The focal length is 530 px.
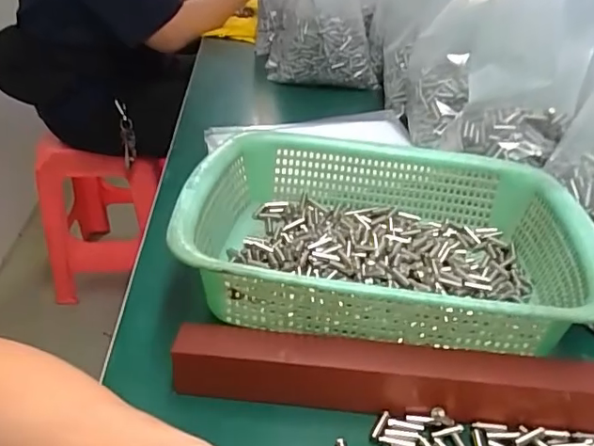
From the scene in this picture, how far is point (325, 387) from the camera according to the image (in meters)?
0.326

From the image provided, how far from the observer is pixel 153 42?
3.579 feet

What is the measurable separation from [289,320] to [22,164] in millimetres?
1218

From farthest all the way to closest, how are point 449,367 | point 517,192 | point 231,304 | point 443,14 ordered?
point 443,14, point 517,192, point 231,304, point 449,367

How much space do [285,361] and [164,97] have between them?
964 mm

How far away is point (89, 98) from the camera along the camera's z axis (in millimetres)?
1197

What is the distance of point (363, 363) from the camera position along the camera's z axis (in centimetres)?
31.8

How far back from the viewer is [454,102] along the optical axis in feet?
2.106

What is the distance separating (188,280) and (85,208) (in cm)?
142.4

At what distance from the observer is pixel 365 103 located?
34.74 inches

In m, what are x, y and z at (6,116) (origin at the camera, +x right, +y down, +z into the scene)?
(-0.673, -0.247, 1.254)

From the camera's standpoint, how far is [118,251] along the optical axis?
1.464 metres

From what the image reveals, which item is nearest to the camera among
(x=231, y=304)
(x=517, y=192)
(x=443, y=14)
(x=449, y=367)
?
(x=449, y=367)

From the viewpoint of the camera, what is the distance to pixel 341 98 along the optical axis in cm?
87.9

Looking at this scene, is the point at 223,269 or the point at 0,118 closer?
the point at 223,269

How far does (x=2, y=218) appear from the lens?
4.684 ft

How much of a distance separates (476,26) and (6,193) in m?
1.243

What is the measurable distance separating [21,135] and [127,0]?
0.428 meters

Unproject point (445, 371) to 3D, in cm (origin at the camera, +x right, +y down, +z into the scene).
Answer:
(8.9, 8.9, 31.7)

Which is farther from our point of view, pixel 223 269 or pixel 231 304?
pixel 231 304

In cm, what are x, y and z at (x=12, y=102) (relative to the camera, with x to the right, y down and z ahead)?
(-64.1, -27.2, 122.0)

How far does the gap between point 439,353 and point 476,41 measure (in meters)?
0.415
